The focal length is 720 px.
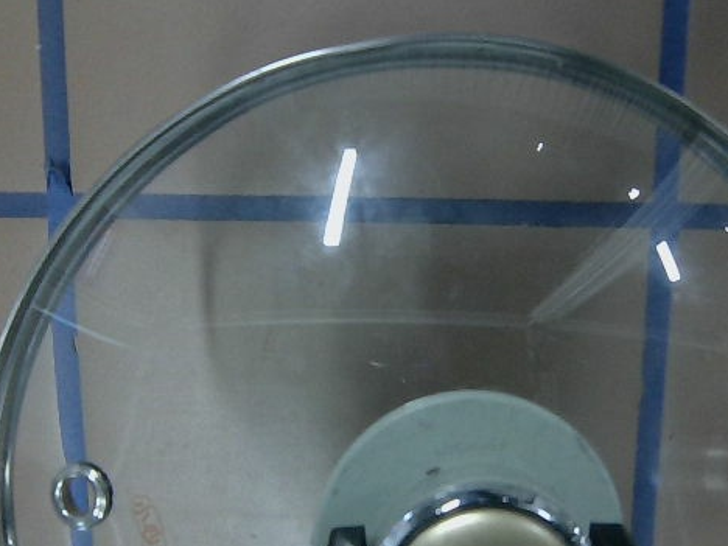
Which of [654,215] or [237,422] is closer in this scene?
[654,215]

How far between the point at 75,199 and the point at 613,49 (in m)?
0.214

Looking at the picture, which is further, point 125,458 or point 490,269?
point 125,458

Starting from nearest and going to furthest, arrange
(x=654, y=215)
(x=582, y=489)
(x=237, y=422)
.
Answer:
(x=582, y=489)
(x=654, y=215)
(x=237, y=422)

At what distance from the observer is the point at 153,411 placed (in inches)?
11.69

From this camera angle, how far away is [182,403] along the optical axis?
0.296 meters

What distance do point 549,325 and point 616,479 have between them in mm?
71

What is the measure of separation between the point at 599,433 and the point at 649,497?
35 millimetres

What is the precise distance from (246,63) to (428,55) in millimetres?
114

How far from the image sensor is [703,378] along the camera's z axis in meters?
0.278

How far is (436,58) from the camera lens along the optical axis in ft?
0.614

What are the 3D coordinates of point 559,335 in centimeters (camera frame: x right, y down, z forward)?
(7.8, 2.5, 28.1)

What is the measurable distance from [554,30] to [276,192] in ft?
0.400

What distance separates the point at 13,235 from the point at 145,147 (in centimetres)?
13.2

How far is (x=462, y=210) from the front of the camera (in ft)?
0.913

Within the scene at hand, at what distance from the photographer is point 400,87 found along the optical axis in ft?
0.904

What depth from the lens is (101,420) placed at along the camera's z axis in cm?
29.9

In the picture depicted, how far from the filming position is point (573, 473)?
0.153 metres

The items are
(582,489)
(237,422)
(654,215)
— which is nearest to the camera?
(582,489)

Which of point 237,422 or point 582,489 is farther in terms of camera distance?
point 237,422

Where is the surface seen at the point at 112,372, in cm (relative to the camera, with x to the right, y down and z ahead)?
(-10.0, 4.0, 29.6)

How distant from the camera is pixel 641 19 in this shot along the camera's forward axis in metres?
0.266

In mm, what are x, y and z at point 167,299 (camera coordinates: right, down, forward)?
(-77, 11, 291)
